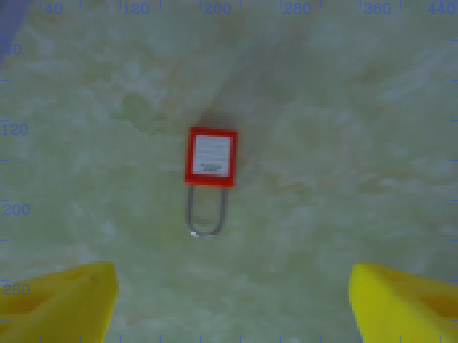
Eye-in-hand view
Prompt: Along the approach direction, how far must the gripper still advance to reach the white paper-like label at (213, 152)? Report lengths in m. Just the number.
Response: 0.129

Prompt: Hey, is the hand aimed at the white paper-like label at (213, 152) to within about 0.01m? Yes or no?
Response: No

